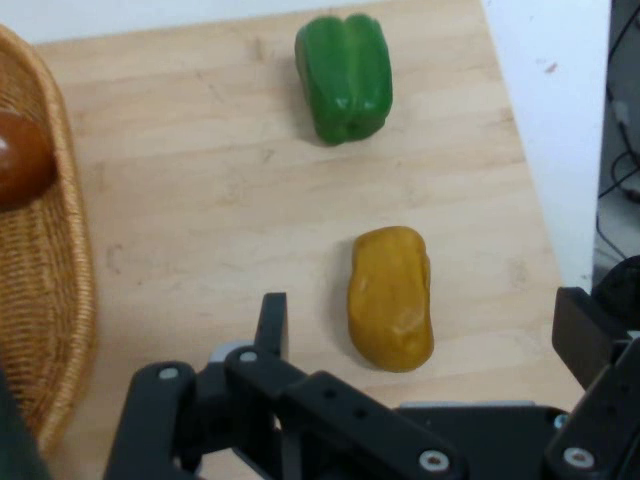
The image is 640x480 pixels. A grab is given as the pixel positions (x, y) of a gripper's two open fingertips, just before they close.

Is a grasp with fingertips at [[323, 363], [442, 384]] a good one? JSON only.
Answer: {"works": false, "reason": "slips"}

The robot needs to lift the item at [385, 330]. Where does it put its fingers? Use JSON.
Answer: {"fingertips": [[329, 302], [441, 302]]}

